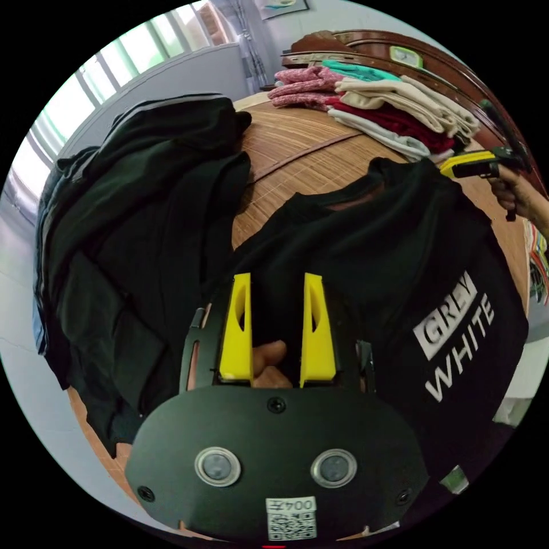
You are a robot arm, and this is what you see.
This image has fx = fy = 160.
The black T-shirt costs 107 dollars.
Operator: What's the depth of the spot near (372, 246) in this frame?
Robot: Around 14.9 centimeters.
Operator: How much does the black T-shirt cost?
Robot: It costs 107 dollars.
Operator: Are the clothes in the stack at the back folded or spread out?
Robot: They are folded.
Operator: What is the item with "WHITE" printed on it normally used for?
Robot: Wearing on the upper body
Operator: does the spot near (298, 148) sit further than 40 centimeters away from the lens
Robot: No
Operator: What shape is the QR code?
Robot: Roughly square
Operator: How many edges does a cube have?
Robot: A cube has 12 edges.
